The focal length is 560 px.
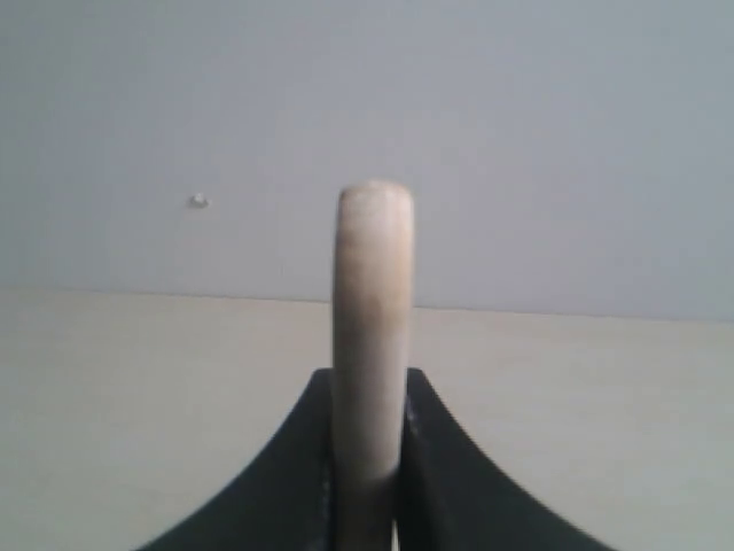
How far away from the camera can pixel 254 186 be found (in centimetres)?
58.9

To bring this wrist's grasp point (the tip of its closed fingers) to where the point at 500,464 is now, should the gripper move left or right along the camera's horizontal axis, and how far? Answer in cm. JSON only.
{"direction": "right", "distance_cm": 9.7}

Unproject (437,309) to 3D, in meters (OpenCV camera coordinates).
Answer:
(0.076, 0.059, 0.598)

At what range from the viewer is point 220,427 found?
18.57 inches

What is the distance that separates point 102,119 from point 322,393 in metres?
0.589

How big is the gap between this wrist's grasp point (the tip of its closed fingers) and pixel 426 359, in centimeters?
41.2

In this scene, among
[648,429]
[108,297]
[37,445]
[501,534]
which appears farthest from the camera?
[108,297]

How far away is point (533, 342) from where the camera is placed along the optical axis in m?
0.530

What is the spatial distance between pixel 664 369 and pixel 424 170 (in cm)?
26.9

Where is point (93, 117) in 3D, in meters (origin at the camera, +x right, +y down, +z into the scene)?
(-0.286, -0.143, 0.600)

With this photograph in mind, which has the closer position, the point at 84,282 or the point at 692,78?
the point at 692,78

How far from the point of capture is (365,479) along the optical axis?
8.3cm

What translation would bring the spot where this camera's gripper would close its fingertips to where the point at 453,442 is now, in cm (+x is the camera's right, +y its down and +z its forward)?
(1.4, -0.3, -3.3)

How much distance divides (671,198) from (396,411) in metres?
0.485

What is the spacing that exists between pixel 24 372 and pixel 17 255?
212 mm

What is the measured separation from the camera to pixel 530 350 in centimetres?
52.0

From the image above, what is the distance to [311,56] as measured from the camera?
0.508 metres

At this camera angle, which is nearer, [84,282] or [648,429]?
[648,429]

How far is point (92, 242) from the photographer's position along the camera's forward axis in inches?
26.74

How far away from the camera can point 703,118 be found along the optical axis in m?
0.451

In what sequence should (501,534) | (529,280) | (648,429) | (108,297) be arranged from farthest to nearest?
(108,297) → (529,280) → (648,429) → (501,534)

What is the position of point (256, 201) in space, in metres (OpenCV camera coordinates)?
(-0.115, -0.055, 0.596)

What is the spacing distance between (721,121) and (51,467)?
1.952 ft

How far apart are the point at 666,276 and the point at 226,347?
42.7 centimetres

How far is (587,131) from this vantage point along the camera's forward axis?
47.8 cm

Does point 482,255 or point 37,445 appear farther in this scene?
point 482,255

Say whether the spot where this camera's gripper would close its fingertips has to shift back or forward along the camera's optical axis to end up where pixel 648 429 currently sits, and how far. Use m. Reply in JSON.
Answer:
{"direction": "forward", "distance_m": 0.302}
